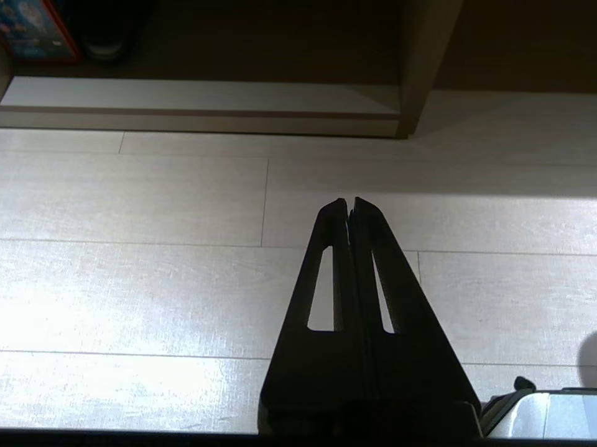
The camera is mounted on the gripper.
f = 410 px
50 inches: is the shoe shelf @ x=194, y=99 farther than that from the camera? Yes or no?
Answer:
no
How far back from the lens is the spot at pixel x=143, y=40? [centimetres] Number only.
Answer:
86
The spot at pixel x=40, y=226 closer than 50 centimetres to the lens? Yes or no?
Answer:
no
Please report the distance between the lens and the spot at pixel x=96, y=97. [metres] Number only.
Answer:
0.80
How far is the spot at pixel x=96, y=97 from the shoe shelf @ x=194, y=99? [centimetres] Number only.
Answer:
19
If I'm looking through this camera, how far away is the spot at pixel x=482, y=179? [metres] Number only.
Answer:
0.79
